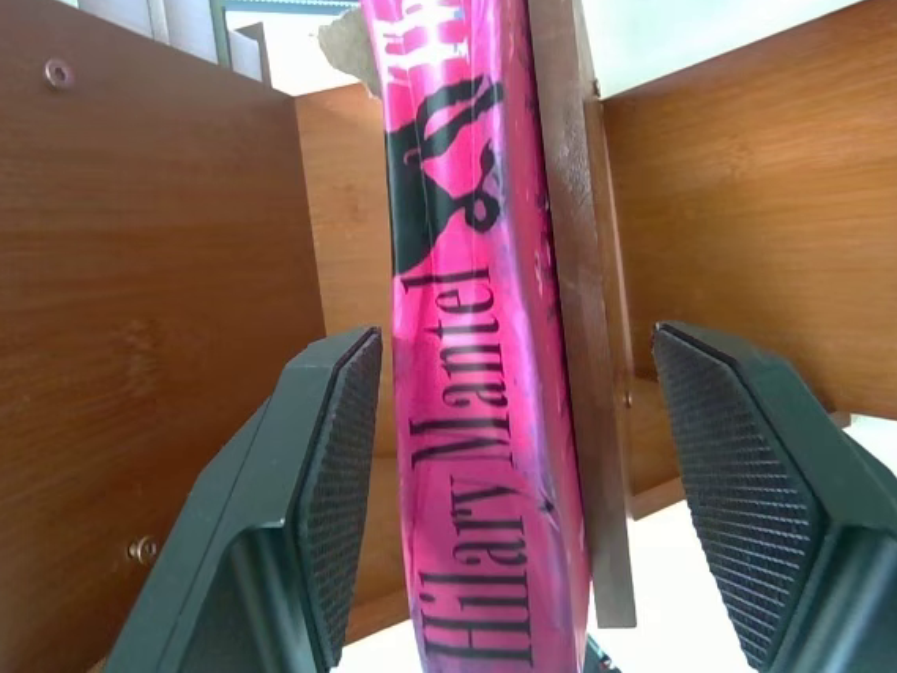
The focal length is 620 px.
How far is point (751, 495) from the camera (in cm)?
7.4
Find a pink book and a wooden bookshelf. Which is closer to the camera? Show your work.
Pink book: pixel (484, 388), depth: about 9.6 cm
Wooden bookshelf: pixel (144, 312), depth: about 19.6 cm
Depths: 9.6 < 19.6
Answer: pink book
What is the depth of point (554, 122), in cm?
10.7
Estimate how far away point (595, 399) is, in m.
0.109
